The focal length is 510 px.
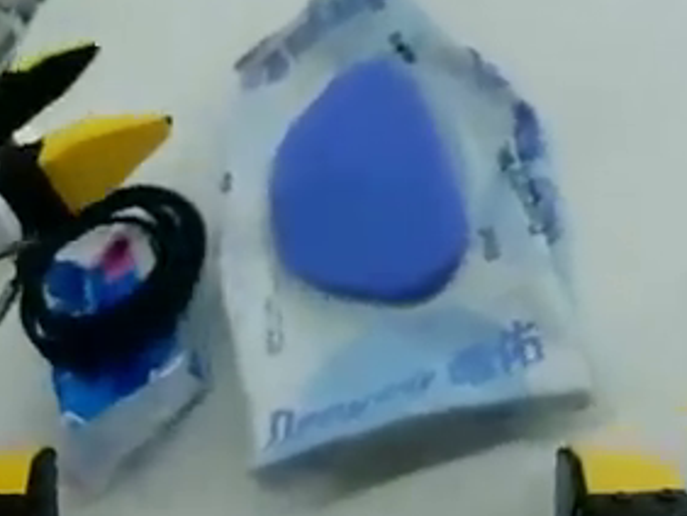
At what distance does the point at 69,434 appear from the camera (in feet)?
0.614

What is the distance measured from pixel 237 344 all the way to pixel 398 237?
6.8cm

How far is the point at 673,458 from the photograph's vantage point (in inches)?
4.31

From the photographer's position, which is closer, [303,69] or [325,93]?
[325,93]

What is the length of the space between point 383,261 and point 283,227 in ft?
0.160

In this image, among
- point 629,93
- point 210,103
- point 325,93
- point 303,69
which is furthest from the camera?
point 210,103

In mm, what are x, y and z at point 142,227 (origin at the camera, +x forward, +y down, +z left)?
(266, -16, 109)

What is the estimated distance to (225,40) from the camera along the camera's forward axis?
1.048 feet

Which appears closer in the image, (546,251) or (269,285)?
(546,251)

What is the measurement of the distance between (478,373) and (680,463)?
6.4cm

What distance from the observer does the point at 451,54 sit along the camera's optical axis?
7.53 inches

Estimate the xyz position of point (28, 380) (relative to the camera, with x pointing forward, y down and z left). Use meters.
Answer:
(0.297, 0.087, 0.212)

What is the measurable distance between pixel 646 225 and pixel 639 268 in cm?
1.4

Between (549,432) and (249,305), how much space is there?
114 millimetres

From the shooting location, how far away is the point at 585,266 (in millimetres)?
144

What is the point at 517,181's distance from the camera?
15.9 cm

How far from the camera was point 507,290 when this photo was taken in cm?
14.7

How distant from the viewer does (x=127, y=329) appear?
219 mm

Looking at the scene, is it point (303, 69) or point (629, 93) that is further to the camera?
point (303, 69)

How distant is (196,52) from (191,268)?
7.36 inches

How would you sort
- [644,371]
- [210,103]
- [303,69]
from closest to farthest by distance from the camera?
1. [644,371]
2. [303,69]
3. [210,103]

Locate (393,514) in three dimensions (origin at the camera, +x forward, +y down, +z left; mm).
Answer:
(146, 80, -17)

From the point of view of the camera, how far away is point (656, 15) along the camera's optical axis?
0.155 m
